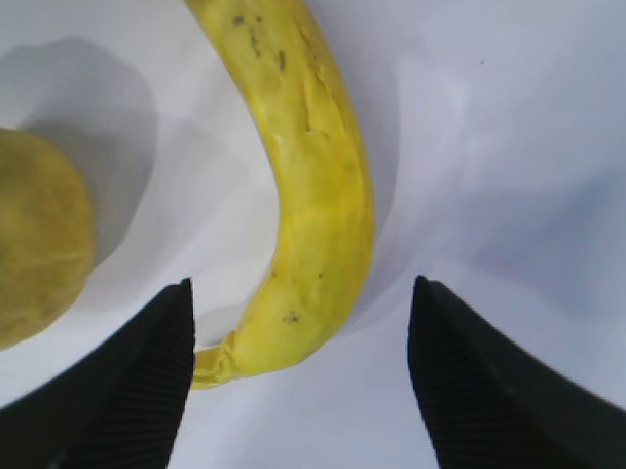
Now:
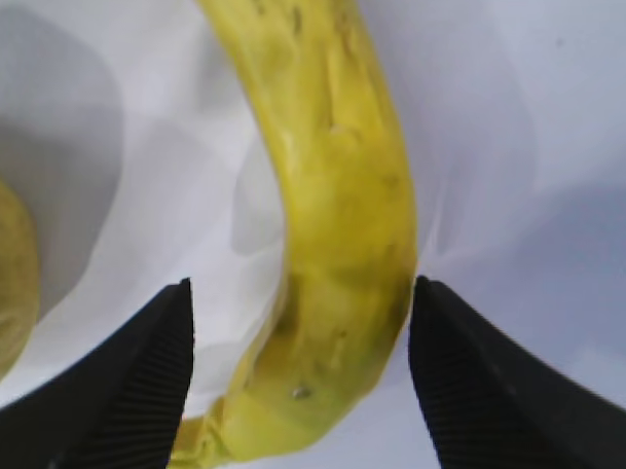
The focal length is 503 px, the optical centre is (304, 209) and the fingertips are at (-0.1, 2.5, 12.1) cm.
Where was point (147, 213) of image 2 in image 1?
[176, 190]
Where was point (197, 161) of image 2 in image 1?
[215, 152]
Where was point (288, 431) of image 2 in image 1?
[283, 348]
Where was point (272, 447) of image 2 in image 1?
[271, 362]
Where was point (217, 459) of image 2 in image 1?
[230, 373]
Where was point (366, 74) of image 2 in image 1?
[331, 95]
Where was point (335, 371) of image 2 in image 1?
[315, 301]
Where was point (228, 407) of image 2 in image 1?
[238, 336]
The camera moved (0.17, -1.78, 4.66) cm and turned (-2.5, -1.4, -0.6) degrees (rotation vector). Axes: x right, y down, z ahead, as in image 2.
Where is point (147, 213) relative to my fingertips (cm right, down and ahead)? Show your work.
In image 1: (176, 190)
Lens distortion: small
With the camera's turn undone = (176, 190) rotated by (2.5, 1.4, 0.6) degrees = (189, 167)
Disparity in y = 167 - 213 = -46 px
Pixels from centre = 167 - 209 = -42 px
Depth = (focal length · move down - pixels from centre · move ahead) / disparity = (503 · (-1.78) - (-42) · 4.66) / (-46) = (-895.34 - (-195.72)) / (-46) = -699.62 / (-46) = 15.2 cm
Right of the camera = (x - centre x) · depth / focal length = (147 - 304) · 15.2 / 503 = -4.7 cm
Down from the camera = (y - centre y) · depth / focal length = (213 - 209) · 15.2 / 503 = 0.1 cm
Offset = (right, down, depth) - fingertips = (-4.7, 0.1, 15.2) - (-0.1, 2.5, 12.1) = (-4.6, -2.4, 3.1) cm
Would closing now pinch that exact spot? no
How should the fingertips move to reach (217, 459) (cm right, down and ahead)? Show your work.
In image 1: (230, 373)
Lens distortion: small
With the camera's turn undone = (230, 373) rotated by (2.5, 1.4, 0.6) degrees = (242, 348)
Disparity in y = 348 - 459 = -111 px
Pixels from centre = 348 - 209 = 139 px
Depth = (focal length · move down - pixels from centre · move ahead) / disparity = (503 · (-1.78) - 139 · 4.66) / (-111) = (-895.34 - 647.74) / (-111) = -1543.08 / (-111) = 13.9 cm
Right of the camera = (x - centre x) · depth / focal length = (217 - 304) · 13.9 / 503 = -2.4 cm
Down from the camera = (y - centre y) · depth / focal length = (459 - 209) · 13.9 / 503 = 6.9 cm
Offset = (right, down, depth) - fingertips = (-2.4, 6.9, 13.9) - (-0.1, 2.5, 12.1) = (-2.3, 4.4, 1.8) cm
Would closing now pinch that exact spot? no
